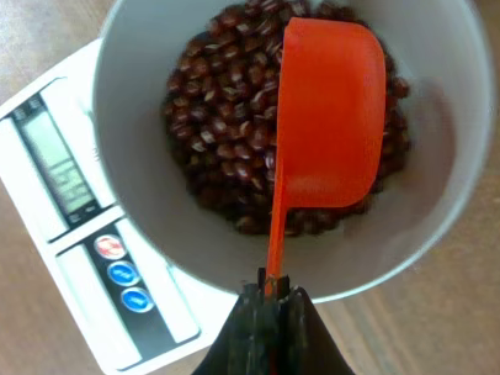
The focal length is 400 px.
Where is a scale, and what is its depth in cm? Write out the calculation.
Pixel: (149, 313)
Edges: (34, 81), (181, 356)
Apparent size = sqrt((181 - 34)^2 + (356 - 81)^2) = 312 px
True size: about 15.2 cm
Distance from the camera = focal length * true size / apparent size = 400 * 15.2 / 312 = 19.5 cm
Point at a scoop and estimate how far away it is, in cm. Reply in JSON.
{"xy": [331, 75], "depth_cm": 11.6}
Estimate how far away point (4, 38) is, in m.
0.219
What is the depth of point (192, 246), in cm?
13.3
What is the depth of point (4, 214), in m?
0.220
